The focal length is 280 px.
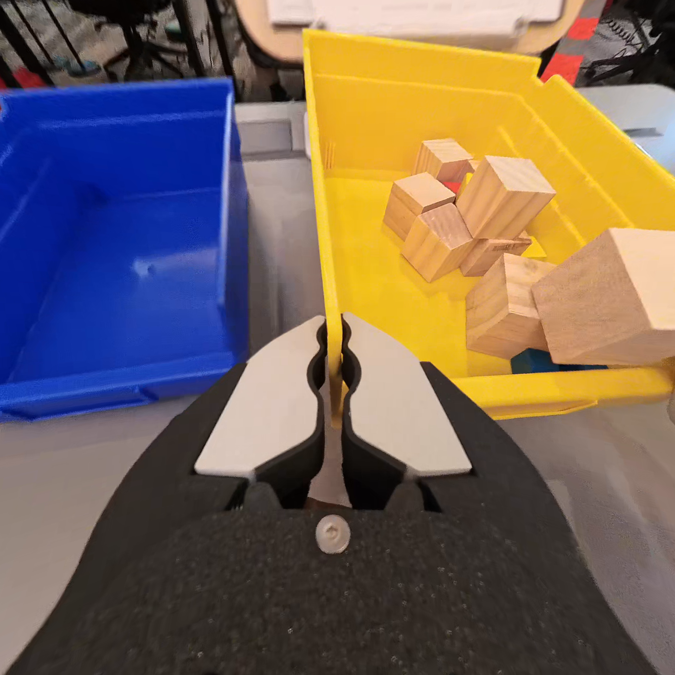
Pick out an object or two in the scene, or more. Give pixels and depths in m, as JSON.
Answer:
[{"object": "blue box", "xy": [109, 237], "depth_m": 0.307}, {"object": "blue cube", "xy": [529, 359], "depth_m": 0.187}, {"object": "big cube", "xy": [606, 303], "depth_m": 0.127}, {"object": "yellow box", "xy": [402, 120], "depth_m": 0.278}]

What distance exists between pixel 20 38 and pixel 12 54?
84.8 centimetres

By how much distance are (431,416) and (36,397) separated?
0.219m

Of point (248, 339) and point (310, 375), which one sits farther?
point (248, 339)

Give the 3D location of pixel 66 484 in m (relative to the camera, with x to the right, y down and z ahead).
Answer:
(-0.178, 0.097, 0.186)

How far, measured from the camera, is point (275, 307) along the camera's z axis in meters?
0.262

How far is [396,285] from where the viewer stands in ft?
0.755

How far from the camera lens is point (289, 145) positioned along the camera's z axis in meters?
0.412

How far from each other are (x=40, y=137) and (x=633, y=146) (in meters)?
0.509

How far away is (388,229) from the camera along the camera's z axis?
260 mm

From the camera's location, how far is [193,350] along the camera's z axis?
0.237 meters

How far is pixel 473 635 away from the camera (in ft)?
0.127

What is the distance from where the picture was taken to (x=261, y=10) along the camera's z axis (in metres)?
0.261

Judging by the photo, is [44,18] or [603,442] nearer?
[603,442]

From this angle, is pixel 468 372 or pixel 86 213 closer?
pixel 468 372

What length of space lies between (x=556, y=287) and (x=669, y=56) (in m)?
3.505

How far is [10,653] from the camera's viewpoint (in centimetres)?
14.6

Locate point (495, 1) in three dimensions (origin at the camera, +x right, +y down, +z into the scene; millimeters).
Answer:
(152, -322, 271)
